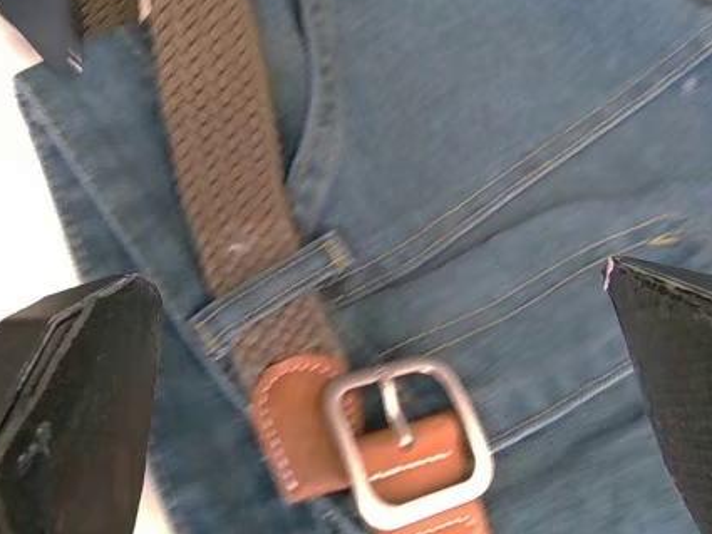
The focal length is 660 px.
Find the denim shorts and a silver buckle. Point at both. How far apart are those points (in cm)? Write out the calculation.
Denim shorts: pixel (557, 56), depth ≈ 23.6 cm
Silver buckle: pixel (384, 516), depth ≈ 14.5 cm
Offset across the image ≈ 14.4 cm
Depth offset = 23.6 - 14.5 = 9.1 cm
Straight-line distance = √(offset across the image² + depth offset²) = √(14.4² + 9.1²) = 17.0 cm
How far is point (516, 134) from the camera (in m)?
0.22
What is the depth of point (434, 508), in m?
0.15
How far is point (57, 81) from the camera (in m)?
0.20
